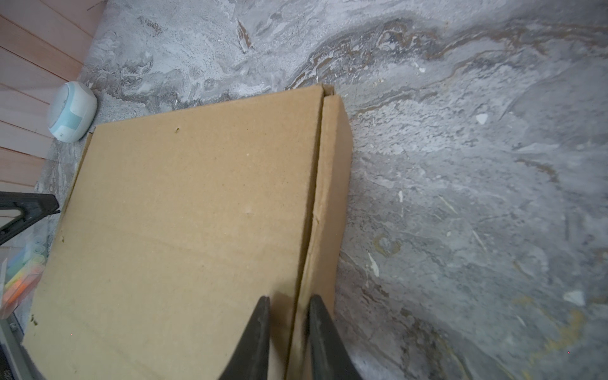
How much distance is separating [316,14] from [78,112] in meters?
0.42

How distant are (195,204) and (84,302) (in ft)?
0.43

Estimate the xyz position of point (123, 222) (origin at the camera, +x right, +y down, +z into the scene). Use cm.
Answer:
(-13.0, 2.8, 16.7)

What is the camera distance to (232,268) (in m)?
0.11

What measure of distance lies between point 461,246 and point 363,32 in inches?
6.15

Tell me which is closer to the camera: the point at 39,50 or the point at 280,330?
the point at 280,330

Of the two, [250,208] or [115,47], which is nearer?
[250,208]

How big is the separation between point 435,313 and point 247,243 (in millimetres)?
103

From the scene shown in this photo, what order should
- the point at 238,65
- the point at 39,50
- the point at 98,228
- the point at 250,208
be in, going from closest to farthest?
the point at 250,208, the point at 98,228, the point at 238,65, the point at 39,50

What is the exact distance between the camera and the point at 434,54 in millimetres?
139

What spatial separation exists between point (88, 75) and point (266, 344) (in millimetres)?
634

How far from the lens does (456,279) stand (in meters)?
0.11

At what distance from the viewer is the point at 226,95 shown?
227 millimetres

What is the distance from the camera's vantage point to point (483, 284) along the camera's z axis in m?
0.10

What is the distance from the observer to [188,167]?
0.15 meters

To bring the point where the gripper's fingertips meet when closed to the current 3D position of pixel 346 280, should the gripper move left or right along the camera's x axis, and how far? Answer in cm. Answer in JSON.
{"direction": "right", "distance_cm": 3.7}

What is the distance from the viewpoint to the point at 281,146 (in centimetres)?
11.3

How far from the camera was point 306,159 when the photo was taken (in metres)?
0.10

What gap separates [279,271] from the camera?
0.10m

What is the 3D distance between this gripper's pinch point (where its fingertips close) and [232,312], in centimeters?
2.9

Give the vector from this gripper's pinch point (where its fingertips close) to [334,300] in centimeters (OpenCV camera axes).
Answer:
(2.9, 1.7, 3.8)

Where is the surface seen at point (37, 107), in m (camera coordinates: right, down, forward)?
(-0.583, -0.169, 0.495)

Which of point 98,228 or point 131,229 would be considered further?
point 98,228

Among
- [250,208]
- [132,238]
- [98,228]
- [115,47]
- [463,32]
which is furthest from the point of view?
[115,47]

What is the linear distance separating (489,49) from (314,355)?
0.18 metres

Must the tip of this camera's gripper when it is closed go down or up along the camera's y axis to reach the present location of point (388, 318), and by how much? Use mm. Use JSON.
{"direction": "down", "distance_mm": 19}

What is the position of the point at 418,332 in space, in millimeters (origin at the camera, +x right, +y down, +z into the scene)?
(68, 72, 111)
